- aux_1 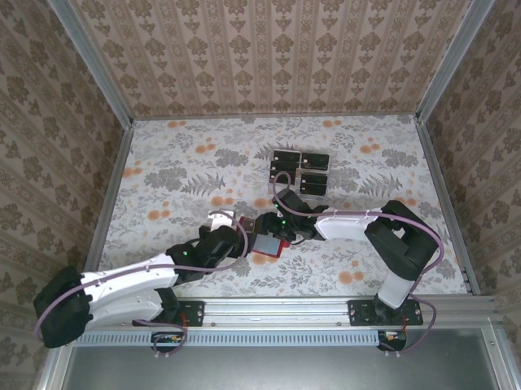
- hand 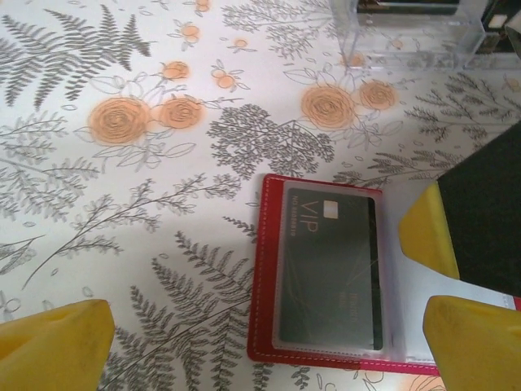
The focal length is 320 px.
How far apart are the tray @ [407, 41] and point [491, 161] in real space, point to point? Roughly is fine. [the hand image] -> Approx. 0.21 meters.
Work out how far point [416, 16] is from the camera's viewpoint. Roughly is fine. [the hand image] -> Approx. 0.26 meters.
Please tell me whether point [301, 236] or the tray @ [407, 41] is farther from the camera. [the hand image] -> The tray @ [407, 41].
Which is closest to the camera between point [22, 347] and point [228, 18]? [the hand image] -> Point [22, 347].
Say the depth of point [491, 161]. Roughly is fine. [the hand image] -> Approx. 0.10 meters.
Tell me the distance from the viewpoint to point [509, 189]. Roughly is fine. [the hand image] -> Approx. 0.10 meters.
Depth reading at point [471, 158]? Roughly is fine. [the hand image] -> Approx. 0.11 meters.
